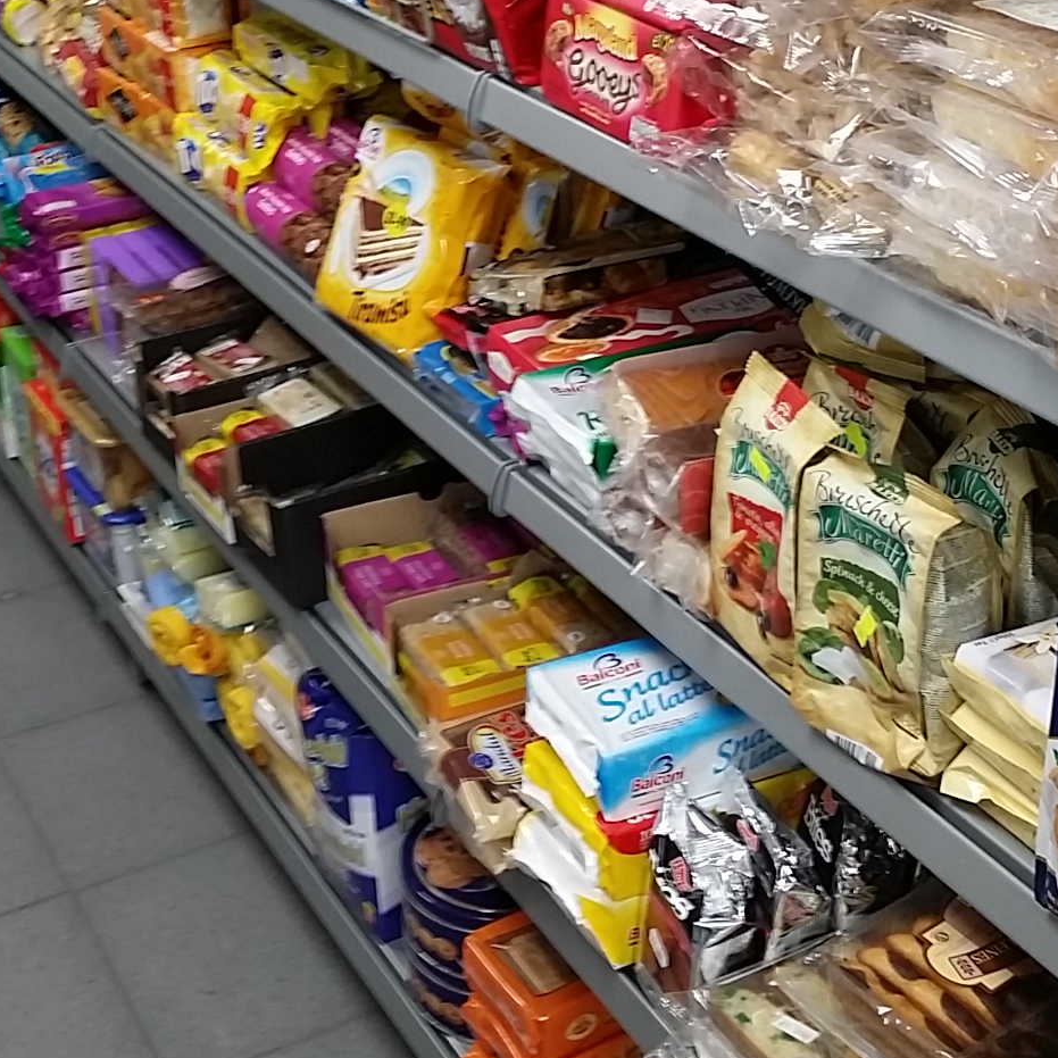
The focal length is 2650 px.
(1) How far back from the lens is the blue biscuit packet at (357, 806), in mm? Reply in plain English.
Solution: The blue biscuit packet at (357, 806) is at a depth of 2434 millimetres.
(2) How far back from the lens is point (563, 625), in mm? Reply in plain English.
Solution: Point (563, 625) is at a depth of 2221 millimetres.
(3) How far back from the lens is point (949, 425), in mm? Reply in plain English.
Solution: Point (949, 425) is at a depth of 1702 millimetres.
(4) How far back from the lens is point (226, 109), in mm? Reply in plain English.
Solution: Point (226, 109) is at a depth of 2609 millimetres.
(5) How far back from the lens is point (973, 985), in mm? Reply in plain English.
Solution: Point (973, 985) is at a depth of 1693 millimetres.
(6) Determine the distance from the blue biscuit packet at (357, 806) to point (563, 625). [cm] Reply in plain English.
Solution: distance from the blue biscuit packet at (357, 806) to point (563, 625) is roughly 34.2 centimetres
